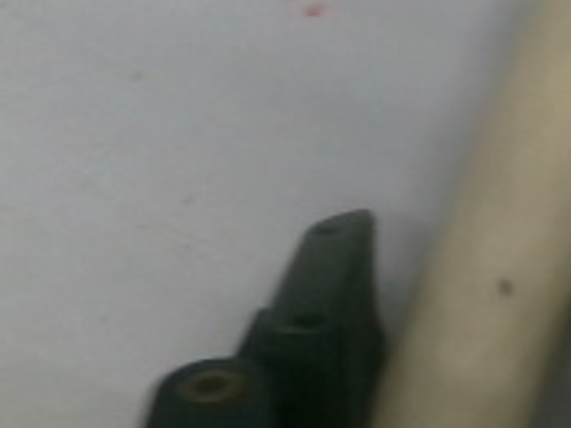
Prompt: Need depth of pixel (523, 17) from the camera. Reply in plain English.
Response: Looking through the camera, pixel (523, 17) is about 124 mm away.

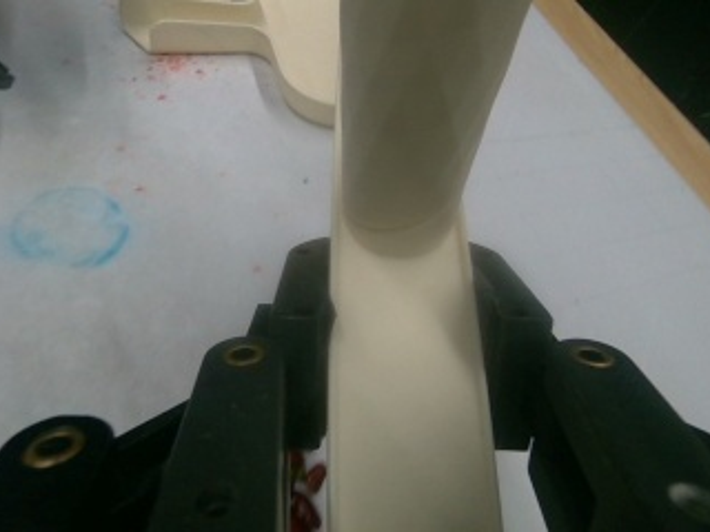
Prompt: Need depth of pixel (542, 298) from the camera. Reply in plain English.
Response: Looking through the camera, pixel (542, 298) is about 261 mm away.

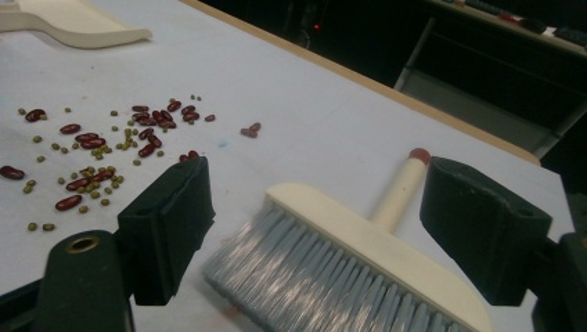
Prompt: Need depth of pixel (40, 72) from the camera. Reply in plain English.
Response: Looking through the camera, pixel (40, 72) is about 295 mm away.

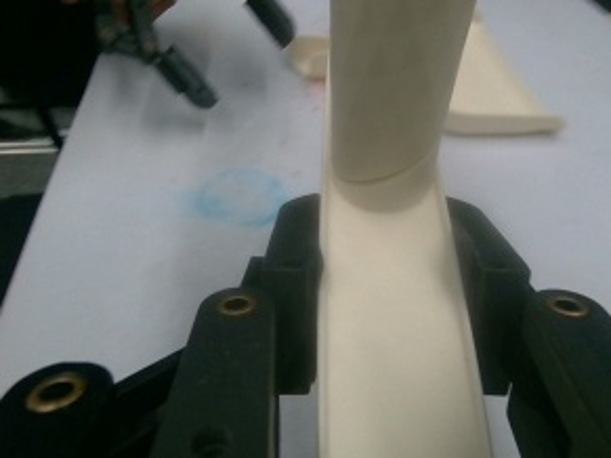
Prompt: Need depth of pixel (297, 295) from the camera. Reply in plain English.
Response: Looking through the camera, pixel (297, 295) is about 80 mm away.

